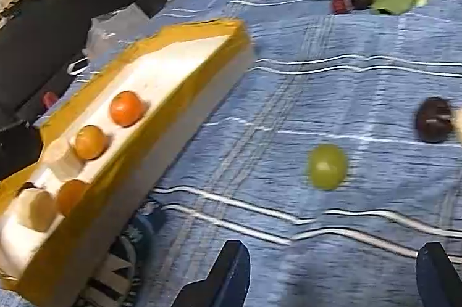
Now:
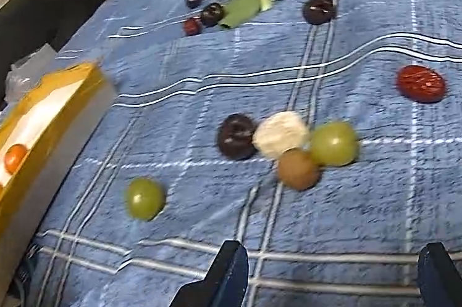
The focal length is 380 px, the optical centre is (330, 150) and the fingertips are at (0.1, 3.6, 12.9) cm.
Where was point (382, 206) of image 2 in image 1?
out of view
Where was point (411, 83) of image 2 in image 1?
out of view
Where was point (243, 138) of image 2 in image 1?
[446, 121]
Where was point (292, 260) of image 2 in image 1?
out of view
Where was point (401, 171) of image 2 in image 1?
out of view
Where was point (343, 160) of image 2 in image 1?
out of view
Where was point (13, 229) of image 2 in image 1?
[132, 183]
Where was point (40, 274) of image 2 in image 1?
[170, 235]
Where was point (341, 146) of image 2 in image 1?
out of view
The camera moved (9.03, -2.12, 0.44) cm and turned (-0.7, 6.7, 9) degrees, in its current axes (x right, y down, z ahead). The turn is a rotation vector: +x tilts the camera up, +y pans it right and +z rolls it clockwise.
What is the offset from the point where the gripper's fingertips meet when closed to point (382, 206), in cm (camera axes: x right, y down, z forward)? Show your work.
Match in image 1: out of view, so can't triangulate
Depth ≈ 18.1 cm
Right of the camera = (x - centre x) * depth / focal length = (382 - 330) * 18.1 / 380 = 2.5 cm
Down from the camera = (y - centre y) * depth / focal length = (206 - 150) * 18.1 / 380 = 2.7 cm
Offset = (right, down, depth) - fingertips = (2.5, 2.7, 18.1) - (0.1, 3.6, 12.9) = (2.4, -0.9, 5.2) cm
Between the fingers? no
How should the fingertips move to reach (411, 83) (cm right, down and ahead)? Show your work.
Match in image 1: out of view, so can't triangulate
Depth ≈ 21.6 cm
Right of the camera = (x - centre x) * depth / focal length = (411 - 330) * 21.6 / 380 = 4.6 cm
Down from the camera = (y - centre y) * depth / focal length = (83 - 150) * 21.6 / 380 = -3.8 cm
Offset = (right, down, depth) - fingertips = (4.6, -3.8, 21.6) - (0.1, 3.6, 12.9) = (4.5, -7.4, 8.7) cm
Between the fingers? no
